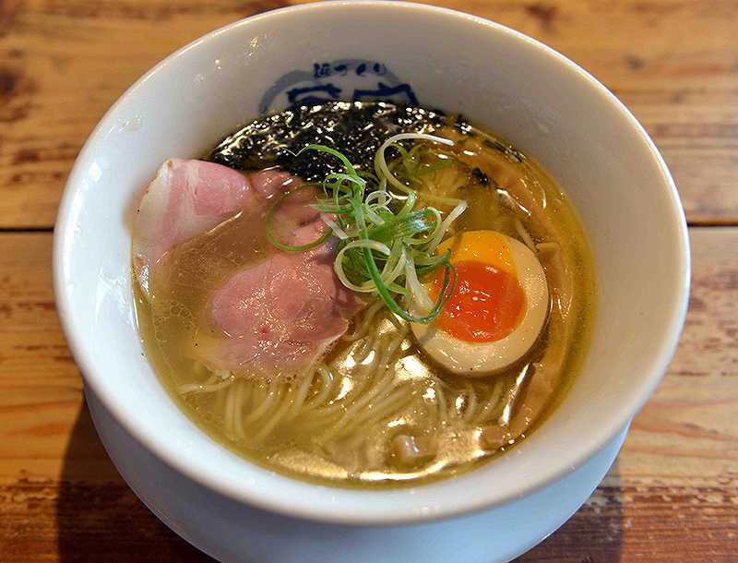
distance camera the soft boiled egg half Answer: 0.333 metres
distance from camera to the scallion garnish? Answer: 0.327 metres
Looking at this photo, what's the depth of the egg yolk? Answer: 0.333 metres
For my depth test, please say which of the egg white and pixel x=569, y=451 is the farther object. Answer: the egg white
Please report the distance between the lens and pixel x=674, y=271. Answer: 0.286 metres
Calculate the distance from the egg yolk seen at x=481, y=303 to the scallion garnish seen at x=384, y=229. Answer: 0.040 metres
does pixel x=398, y=185 sit further than 0.5 metres away from the lens
Reply YES or NO. Answer: NO
How much distance separates the camera from pixel x=470, y=362? Answer: 0.326 metres
